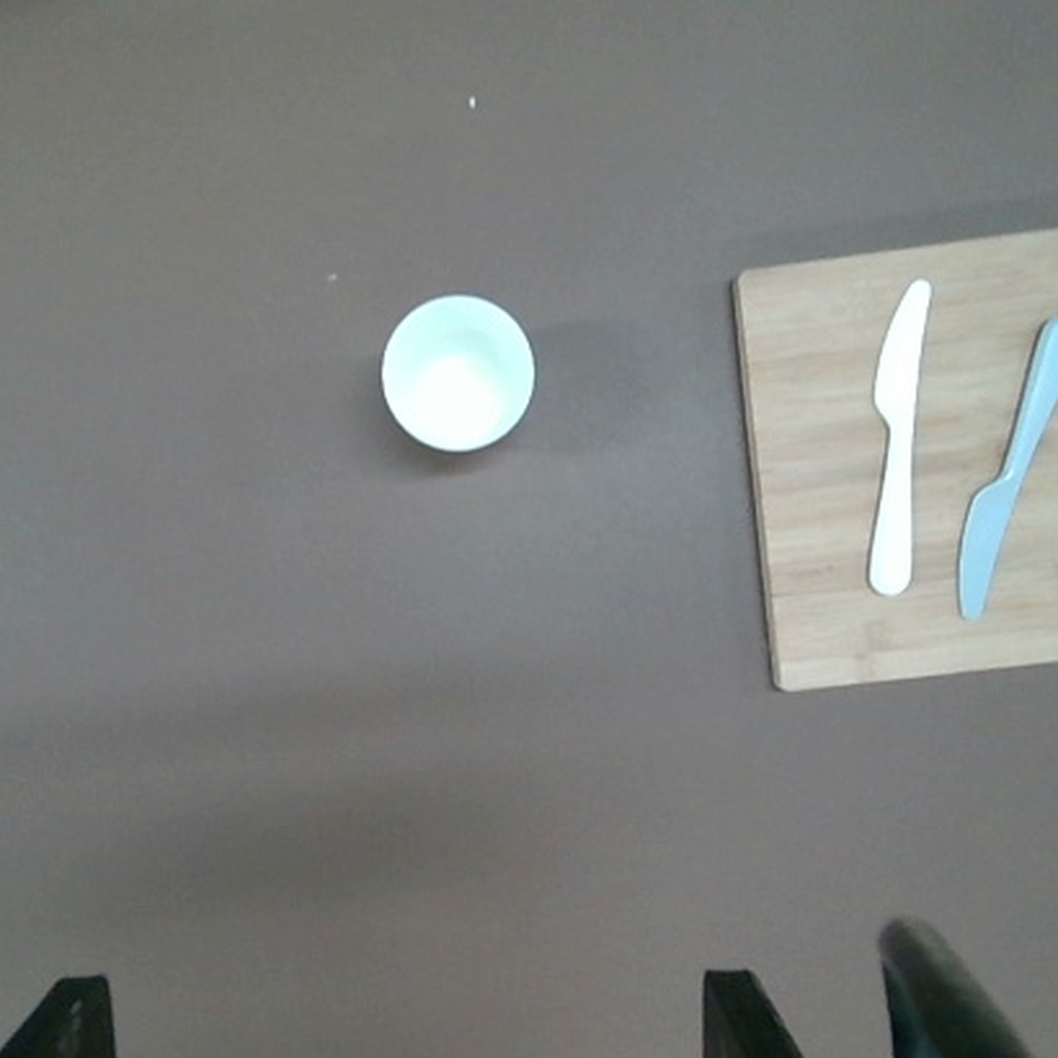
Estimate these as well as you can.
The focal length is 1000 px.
1. Would you mind estimating how wide the cup at (458, 362) is? (in centimetres)
7.6 centimetres
2. What is the depth value of the cup at (458, 362)? (in centimetres)
52.8 centimetres
